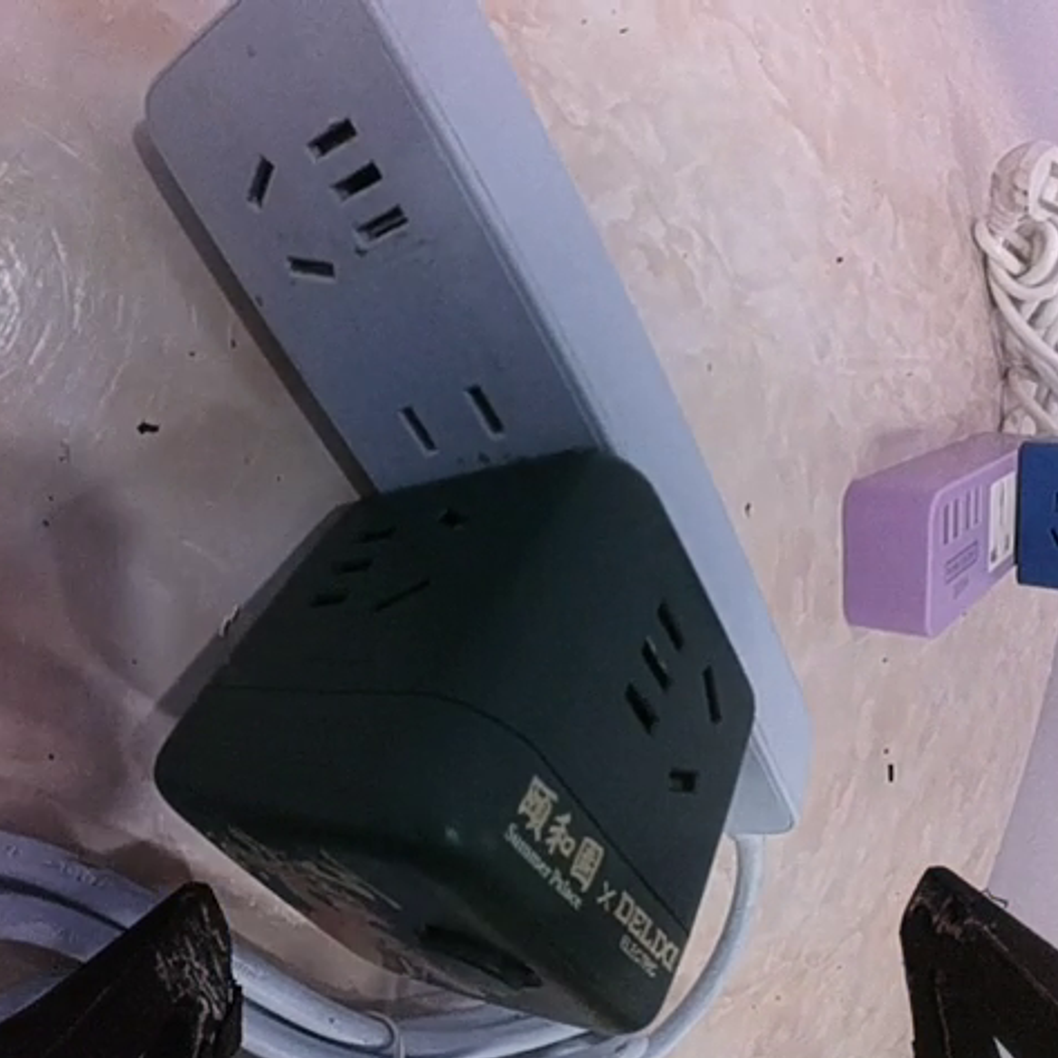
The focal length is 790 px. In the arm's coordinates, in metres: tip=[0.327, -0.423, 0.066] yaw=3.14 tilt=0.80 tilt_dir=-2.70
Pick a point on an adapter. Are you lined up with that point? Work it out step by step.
Adapter: at (470, 743)
Spot straight below the gripper: (564, 929)
Gap right in the picture ≈ -0.019 m
Gap up in the picture ≈ 0.035 m
Picture right, in the arm's axes = (cos(yaw), sin(yaw)) = (cos(3.14), sin(3.14)) = (-1.000, 0.002)
Picture up, in the arm's axes = (-sin(yaw), cos(yaw)) = (-0.002, -1.000)
Move = gap right * picture right + gap up * picture up = -0.019 * (-1.000, 0.002) + 0.035 * (-0.002, -1.000) = (0.019, -0.035) m
New position = tip + move = (0.327, -0.423) + (0.019, -0.035) = (0.346, -0.458) m
Distance to move = sqrt(0.019^2 + (-0.035)^2) = 0.040 m
Lined up (within 0.02 m)? 0.040 >= 0.02, so no
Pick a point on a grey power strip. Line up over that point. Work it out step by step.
Grey power strip: at (361, 155)
Spot straight below the gripper: (564, 929)
Gap right in the picture ≈ -0.012 m
Gap up in the picture ≈ 0.097 m
Picture right, in the arm's axes = (cos(yaw), sin(yaw)) = (cos(3.14), sin(3.14)) = (-1.000, 0.002)
Picture up, in the arm's axes = (-sin(yaw), cos(yaw)) = (-0.002, -1.000)
Move = gap right * picture right + gap up * picture up = -0.012 * (-1.000, 0.002) + 0.097 * (-0.002, -1.000) = (0.012, -0.097) m
New position = tip + move = (0.327, -0.423) + (0.012, -0.097) = (0.339, -0.520) m
Distance to move = sqrt(0.012^2 + (-0.097)^2) = 0.098 m
Lined up before moving (within 0.02 m)? 0.098 >= 0.02, so no
